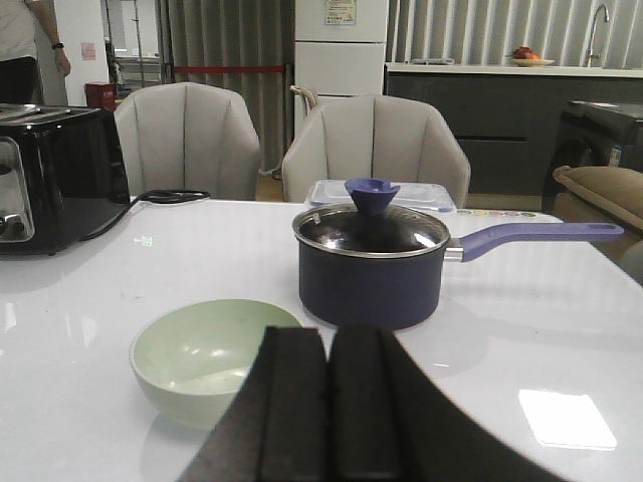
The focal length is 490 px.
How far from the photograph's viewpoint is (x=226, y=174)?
4.999 feet

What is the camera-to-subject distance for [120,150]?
83.9 centimetres

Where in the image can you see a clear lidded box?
[336, 191]

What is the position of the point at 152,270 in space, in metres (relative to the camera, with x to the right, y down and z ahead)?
(-0.215, 0.053, 0.642)

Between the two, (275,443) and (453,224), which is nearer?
(275,443)

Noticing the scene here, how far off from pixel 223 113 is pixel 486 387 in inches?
50.04

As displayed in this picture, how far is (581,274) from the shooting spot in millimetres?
655

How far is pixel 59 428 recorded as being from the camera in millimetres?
377

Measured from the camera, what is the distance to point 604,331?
0.522 metres

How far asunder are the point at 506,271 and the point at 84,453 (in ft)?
1.731

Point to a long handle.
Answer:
(539,234)

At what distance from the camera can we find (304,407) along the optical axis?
85mm

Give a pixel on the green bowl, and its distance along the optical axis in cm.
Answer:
(211, 358), 45.8 cm

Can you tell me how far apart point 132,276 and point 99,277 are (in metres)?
0.038

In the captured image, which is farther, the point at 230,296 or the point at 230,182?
the point at 230,182

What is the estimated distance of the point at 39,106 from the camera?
0.788 metres

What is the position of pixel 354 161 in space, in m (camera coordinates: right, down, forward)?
(0.098, -0.187, 1.355)

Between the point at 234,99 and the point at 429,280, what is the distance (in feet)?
3.913

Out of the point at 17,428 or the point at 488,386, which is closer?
the point at 17,428

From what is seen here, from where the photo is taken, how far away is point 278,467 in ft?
0.235
